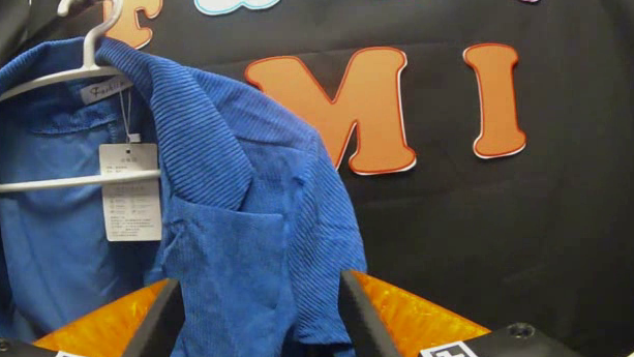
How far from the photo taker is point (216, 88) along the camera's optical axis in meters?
0.259

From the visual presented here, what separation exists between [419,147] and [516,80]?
343 mm

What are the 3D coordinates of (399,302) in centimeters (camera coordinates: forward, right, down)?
(12.0, 3.4, 5.6)

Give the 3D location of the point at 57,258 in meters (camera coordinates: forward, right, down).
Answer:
(0.219, -0.220, 0.090)

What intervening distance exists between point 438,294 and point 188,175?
0.818m

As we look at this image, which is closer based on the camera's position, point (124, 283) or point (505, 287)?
point (124, 283)

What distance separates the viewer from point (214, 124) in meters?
0.245

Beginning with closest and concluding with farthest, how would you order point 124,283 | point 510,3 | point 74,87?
point 74,87 → point 124,283 → point 510,3

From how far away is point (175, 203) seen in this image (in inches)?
8.75

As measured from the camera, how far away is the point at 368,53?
0.697m

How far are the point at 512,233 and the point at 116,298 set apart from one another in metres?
0.894

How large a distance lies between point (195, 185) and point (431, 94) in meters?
0.650

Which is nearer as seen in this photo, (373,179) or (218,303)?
(218,303)

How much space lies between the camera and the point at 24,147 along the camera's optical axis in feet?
0.648

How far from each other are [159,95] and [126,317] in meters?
0.172

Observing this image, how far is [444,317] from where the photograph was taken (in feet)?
0.348

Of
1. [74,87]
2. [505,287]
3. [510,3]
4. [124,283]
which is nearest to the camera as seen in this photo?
[74,87]

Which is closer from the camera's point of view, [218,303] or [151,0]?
[218,303]

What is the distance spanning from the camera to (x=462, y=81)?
714 millimetres

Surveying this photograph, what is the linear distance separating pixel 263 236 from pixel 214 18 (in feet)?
2.243

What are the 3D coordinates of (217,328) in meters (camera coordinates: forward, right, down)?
(0.243, -0.075, 0.145)

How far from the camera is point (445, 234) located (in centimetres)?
78.5

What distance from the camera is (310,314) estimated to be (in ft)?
0.899
